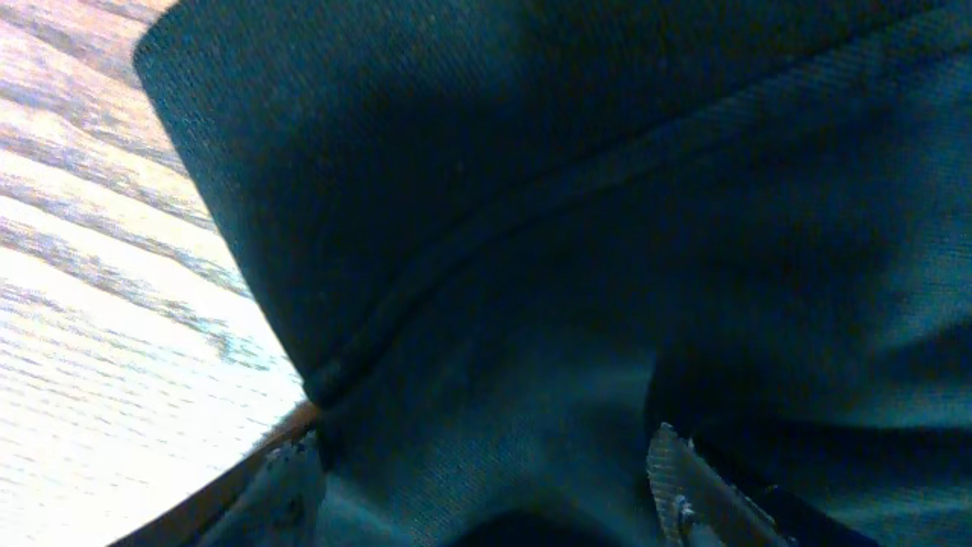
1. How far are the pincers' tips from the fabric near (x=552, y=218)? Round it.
About 0.05 metres
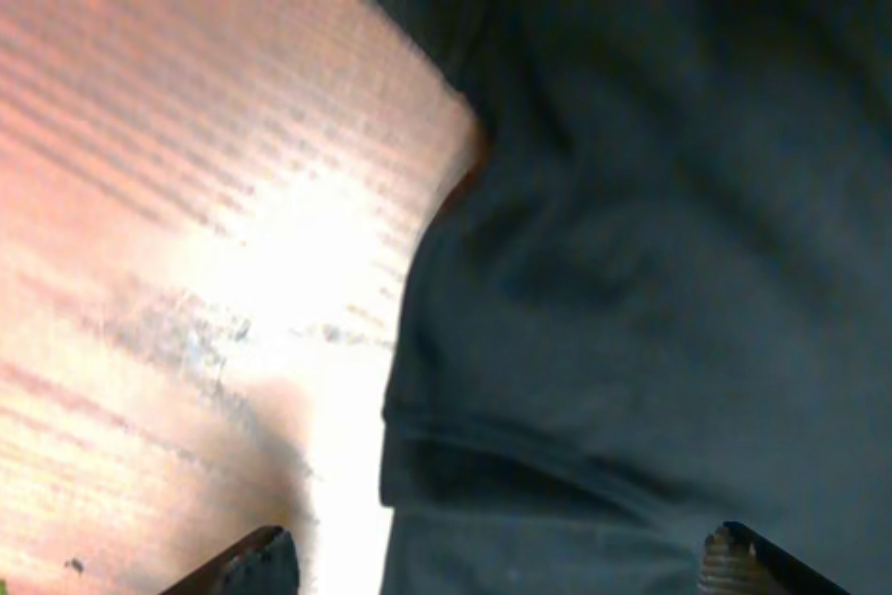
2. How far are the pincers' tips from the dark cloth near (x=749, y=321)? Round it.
About 0.14 metres
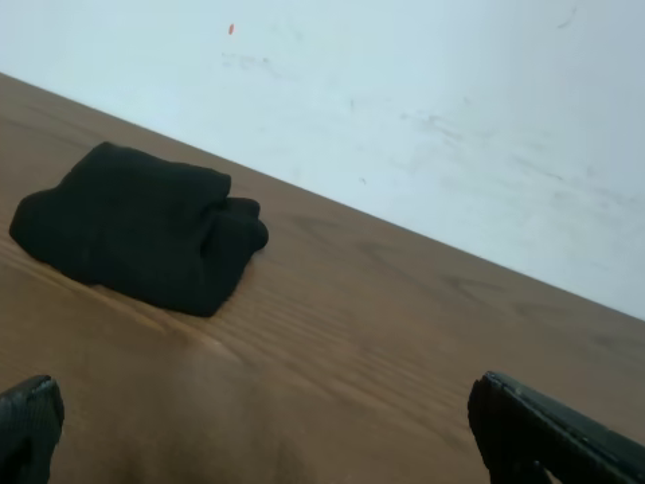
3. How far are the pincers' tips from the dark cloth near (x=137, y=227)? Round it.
About 0.27 metres
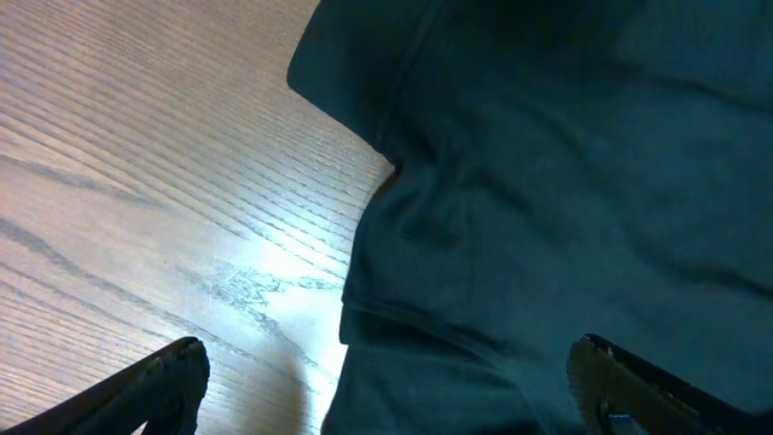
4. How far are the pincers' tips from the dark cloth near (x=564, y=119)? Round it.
About 0.21 metres
